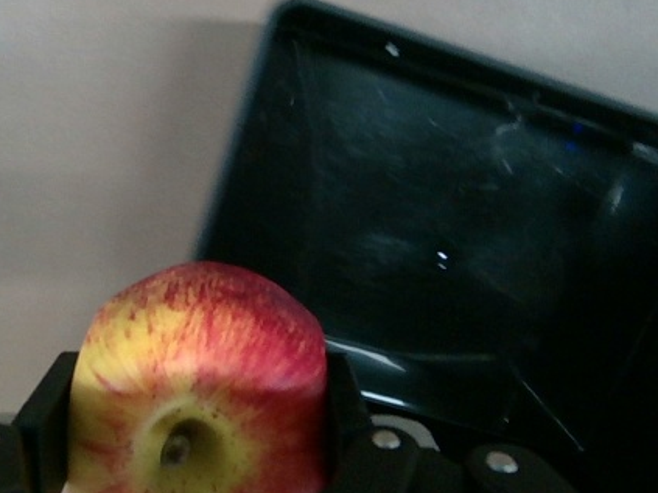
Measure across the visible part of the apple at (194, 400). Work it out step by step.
Physical span ~ 5.7 cm
Endpoints: (70, 400), (324, 400)
Span in the image = 324 - 70 = 254 px
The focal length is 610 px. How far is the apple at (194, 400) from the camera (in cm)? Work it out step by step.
Distance = focal length * physical span / span in the image = 610 * 5.7 / 254 = 13.7 cm
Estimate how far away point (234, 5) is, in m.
0.356
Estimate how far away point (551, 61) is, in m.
0.363
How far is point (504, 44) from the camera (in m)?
0.361
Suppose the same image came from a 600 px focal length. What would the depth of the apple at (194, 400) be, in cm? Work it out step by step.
Distance = focal length * physical span / span in the image = 600 * 5.7 / 254 = 13.5 cm
